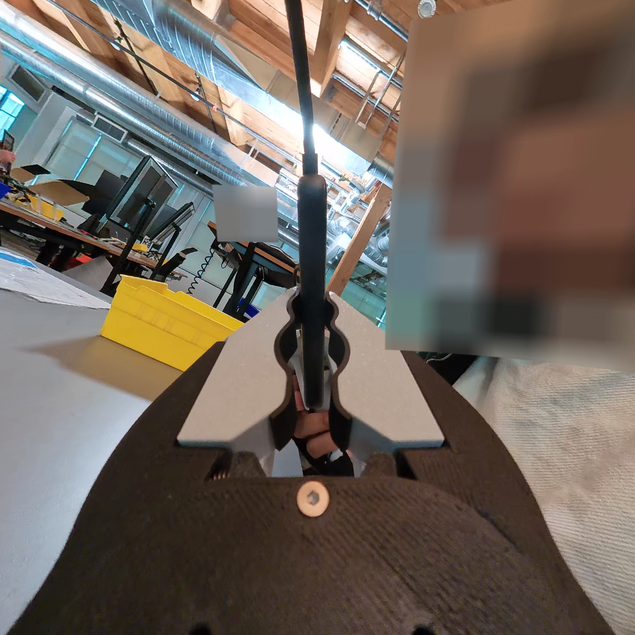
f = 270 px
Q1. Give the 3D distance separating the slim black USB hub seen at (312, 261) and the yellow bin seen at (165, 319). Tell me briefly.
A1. Somewhere around 0.406 m.

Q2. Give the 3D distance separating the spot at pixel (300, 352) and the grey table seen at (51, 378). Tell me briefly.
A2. Somewhere around 0.264 m.

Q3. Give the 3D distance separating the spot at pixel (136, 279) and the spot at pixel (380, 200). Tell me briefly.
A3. Somewhere around 3.245 m.

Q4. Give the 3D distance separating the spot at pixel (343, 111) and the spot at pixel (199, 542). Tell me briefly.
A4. Somewhere around 3.948 m.

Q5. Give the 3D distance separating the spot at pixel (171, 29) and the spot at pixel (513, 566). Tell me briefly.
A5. Somewhere around 3.584 m.

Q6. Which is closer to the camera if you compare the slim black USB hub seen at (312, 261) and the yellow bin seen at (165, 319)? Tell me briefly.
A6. The slim black USB hub, it seems.

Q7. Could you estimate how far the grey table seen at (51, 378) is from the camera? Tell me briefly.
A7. Looks like 0.267 m.

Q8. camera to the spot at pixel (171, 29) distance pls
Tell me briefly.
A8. About 2.272 m from the camera.

